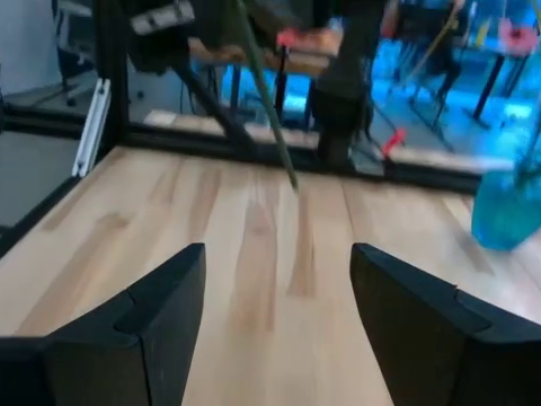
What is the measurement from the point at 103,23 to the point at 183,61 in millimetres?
332

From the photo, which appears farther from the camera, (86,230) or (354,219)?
(354,219)

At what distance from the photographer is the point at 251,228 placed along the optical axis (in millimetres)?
455

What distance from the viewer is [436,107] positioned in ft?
13.635

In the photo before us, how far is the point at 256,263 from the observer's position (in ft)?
1.312

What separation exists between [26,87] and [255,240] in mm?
3492

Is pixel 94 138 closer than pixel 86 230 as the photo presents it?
No

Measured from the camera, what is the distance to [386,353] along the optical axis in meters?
0.089

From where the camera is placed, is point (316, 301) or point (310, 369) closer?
point (310, 369)

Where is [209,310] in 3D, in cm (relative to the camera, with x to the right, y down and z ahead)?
(-5.7, 9.9, 33.4)

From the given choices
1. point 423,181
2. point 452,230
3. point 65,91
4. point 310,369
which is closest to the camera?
point 310,369

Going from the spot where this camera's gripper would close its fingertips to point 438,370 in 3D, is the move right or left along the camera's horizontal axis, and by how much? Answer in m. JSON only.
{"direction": "right", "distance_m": 0.026}

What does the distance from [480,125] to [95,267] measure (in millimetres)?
4480

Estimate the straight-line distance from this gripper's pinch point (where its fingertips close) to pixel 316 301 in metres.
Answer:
0.271

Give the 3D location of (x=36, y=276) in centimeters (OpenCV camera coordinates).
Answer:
(-22.1, 7.0, 33.3)

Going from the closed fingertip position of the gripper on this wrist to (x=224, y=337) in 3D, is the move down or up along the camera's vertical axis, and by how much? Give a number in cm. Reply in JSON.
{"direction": "down", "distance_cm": 9.8}

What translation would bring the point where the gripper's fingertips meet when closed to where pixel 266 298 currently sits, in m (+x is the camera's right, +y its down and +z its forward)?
(-0.010, 0.075, 0.248)

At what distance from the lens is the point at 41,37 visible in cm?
298.0

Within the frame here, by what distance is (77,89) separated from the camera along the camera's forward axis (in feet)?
10.914

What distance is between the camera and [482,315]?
0.067 meters

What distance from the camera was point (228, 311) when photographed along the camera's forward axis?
1.105 ft

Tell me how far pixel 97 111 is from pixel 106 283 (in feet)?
0.998

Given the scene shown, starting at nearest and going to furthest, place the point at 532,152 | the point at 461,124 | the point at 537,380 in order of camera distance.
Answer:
the point at 537,380 < the point at 532,152 < the point at 461,124

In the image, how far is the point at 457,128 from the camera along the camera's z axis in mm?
3793

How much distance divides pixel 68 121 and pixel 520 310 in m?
0.694

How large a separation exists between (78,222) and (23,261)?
76 millimetres

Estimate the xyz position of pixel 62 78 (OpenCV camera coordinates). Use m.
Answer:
(-1.952, -1.168, 3.302)
